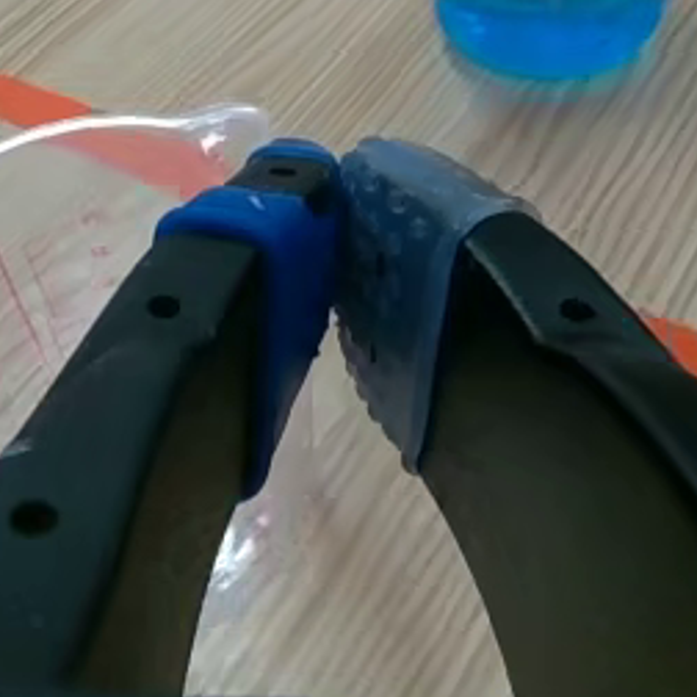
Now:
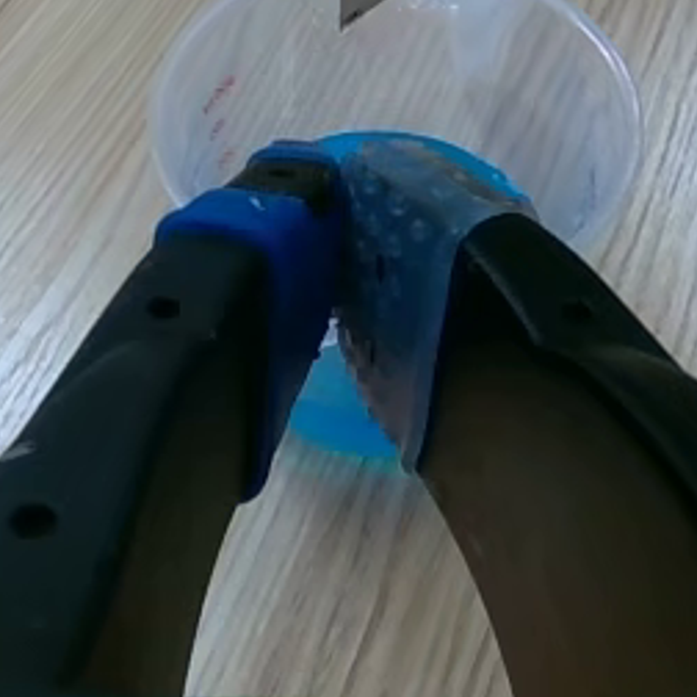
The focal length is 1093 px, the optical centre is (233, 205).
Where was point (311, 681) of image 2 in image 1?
hidden
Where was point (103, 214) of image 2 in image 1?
out of view
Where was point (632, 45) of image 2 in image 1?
out of view
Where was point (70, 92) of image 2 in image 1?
out of view
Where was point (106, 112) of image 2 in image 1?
out of view
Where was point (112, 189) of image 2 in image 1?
out of view
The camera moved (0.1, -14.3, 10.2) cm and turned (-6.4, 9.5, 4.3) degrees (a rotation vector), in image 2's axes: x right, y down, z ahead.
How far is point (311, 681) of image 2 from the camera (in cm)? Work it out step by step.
Match in image 1: hidden, so can't triangulate
Depth by eye ~ 22.9 cm
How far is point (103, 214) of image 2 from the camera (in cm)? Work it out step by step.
Match in image 1: out of view, so can't triangulate
Depth by eye ~ 31.3 cm
